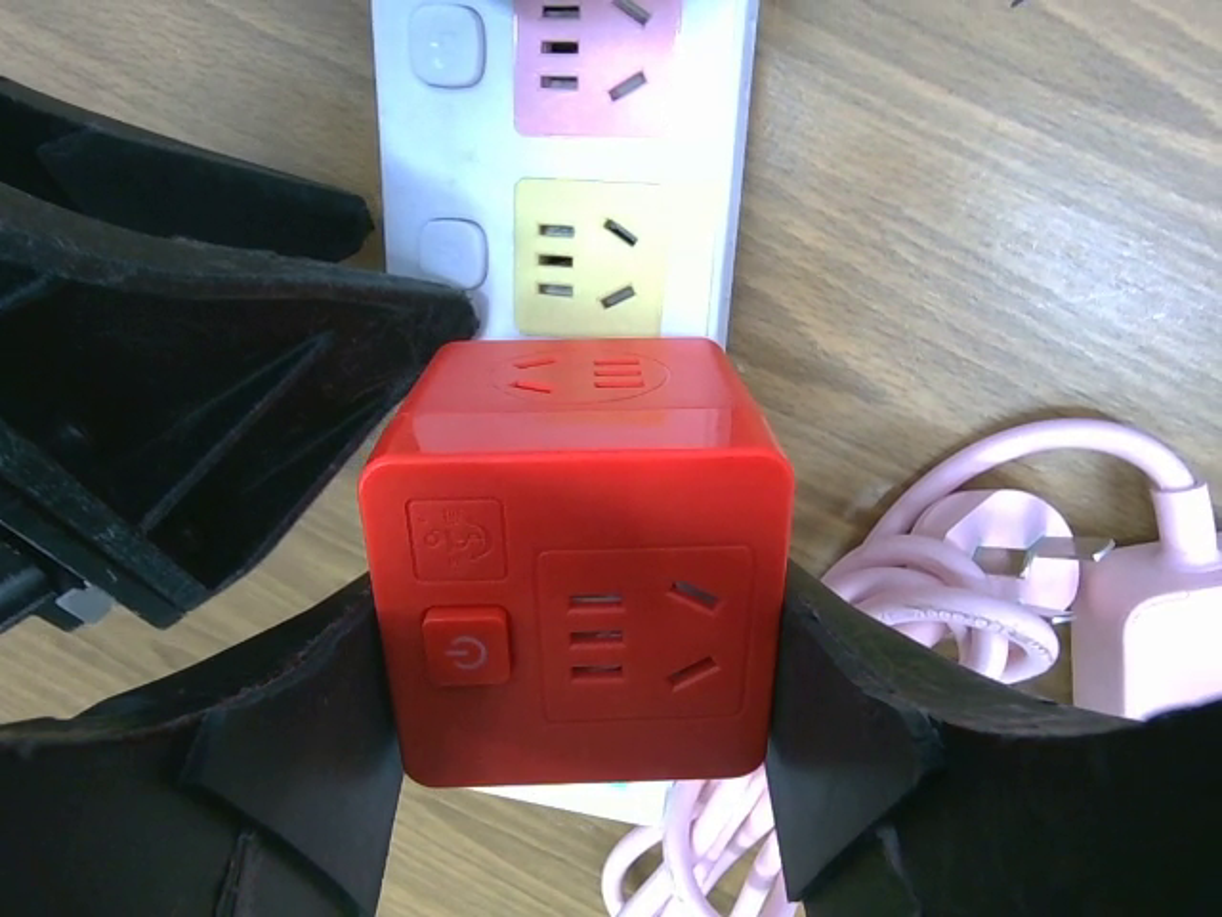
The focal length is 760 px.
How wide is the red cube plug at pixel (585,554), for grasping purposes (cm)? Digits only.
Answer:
5.8
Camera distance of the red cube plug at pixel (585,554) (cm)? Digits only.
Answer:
10.5
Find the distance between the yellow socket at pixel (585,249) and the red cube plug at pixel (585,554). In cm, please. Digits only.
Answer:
8.2
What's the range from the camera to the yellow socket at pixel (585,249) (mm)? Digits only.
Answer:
162
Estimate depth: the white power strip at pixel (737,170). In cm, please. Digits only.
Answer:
16.3
